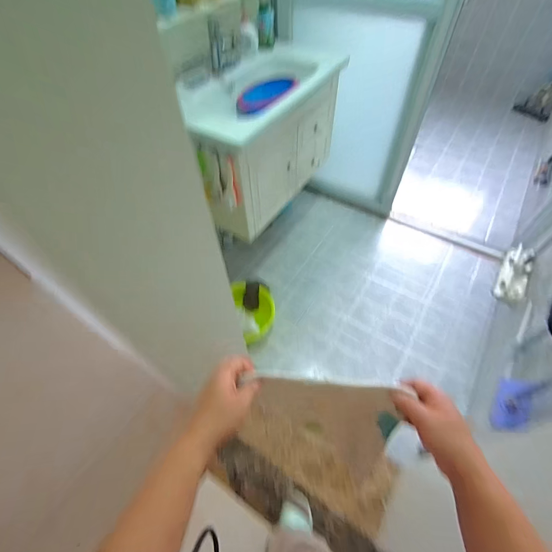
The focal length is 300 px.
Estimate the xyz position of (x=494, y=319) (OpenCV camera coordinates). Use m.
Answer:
(1.089, 0.217, 1.512)

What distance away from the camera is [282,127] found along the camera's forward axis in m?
1.203

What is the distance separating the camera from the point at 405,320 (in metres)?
1.566

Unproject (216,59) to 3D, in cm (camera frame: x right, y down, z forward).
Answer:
(-25.9, -94.4, 132.5)

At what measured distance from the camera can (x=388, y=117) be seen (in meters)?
1.643

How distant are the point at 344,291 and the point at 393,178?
2.480 feet

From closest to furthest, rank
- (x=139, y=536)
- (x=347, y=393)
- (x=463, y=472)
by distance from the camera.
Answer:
(x=139, y=536) < (x=463, y=472) < (x=347, y=393)

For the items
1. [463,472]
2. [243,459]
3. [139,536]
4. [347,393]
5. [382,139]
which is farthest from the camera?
[382,139]

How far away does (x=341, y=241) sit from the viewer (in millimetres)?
1903

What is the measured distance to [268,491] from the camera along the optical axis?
1126 mm

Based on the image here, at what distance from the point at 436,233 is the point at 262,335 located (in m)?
1.337

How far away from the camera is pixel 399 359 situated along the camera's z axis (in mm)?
1392

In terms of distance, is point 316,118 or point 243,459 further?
point 316,118

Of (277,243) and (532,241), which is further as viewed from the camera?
(277,243)

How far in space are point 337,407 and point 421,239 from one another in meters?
1.852

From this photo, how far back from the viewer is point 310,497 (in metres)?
1.109

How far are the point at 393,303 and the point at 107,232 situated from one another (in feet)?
4.765

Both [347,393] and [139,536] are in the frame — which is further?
[347,393]

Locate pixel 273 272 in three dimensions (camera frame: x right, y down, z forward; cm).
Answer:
(-1.7, -1.9, 174.4)

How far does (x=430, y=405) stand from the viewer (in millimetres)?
365

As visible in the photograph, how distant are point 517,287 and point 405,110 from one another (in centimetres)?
98.9

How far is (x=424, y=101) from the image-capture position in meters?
1.431

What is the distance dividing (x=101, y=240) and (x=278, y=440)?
1048mm
